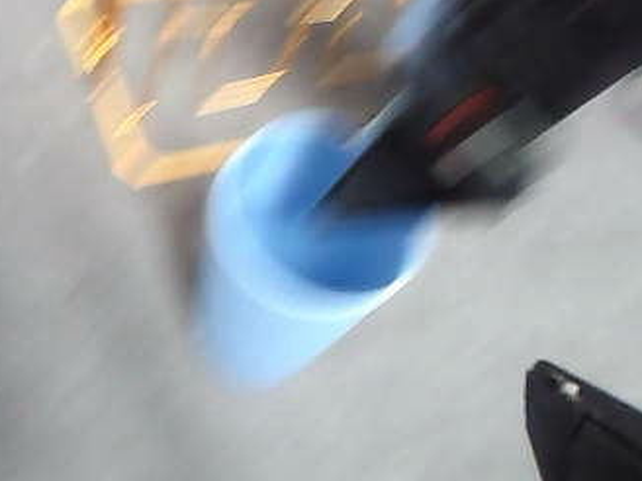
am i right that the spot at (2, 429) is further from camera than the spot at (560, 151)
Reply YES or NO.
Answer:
NO
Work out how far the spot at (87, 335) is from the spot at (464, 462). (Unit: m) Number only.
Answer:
0.19
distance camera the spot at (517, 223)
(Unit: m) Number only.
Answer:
0.52
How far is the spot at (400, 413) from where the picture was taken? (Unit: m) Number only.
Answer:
0.43
